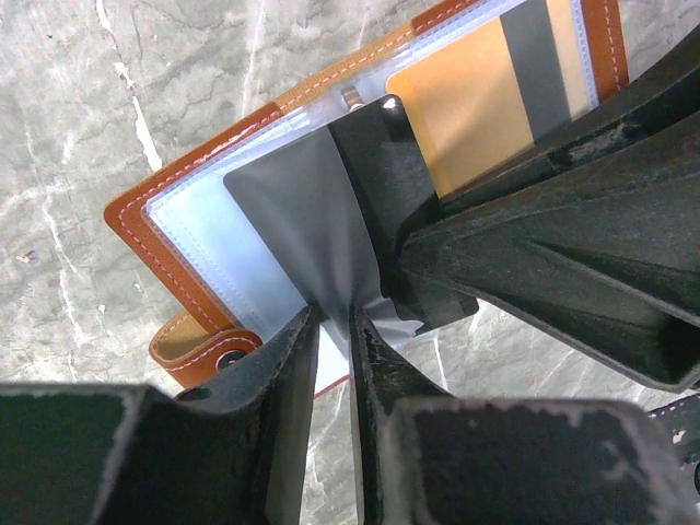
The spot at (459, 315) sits 0.17 m from the camera.
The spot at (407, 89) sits 0.12 m from the camera.
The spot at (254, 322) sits 0.14 m from the camera.
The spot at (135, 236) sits 0.12 m from the camera.
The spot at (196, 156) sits 0.12 m from the camera.
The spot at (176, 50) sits 0.11 m from the camera.
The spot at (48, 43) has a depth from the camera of 0.10 m.
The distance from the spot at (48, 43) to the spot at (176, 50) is 0.03 m.
